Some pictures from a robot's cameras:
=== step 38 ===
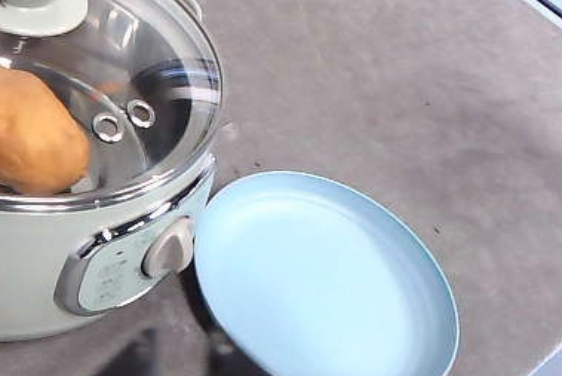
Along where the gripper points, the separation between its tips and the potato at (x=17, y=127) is ten inches.
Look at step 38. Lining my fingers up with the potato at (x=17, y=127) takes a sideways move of four inches to the left.
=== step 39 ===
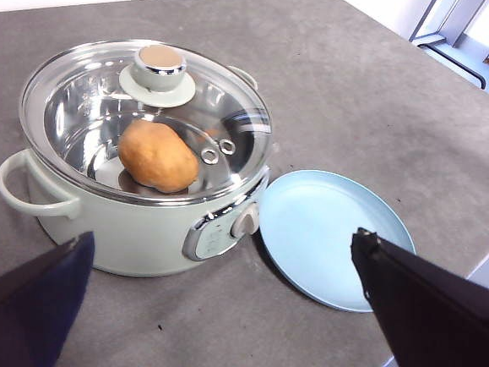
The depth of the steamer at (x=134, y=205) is twelve inches.
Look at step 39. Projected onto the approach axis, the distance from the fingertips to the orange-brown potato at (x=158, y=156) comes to ten inches.
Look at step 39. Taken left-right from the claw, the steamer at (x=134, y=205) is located three inches to the left.
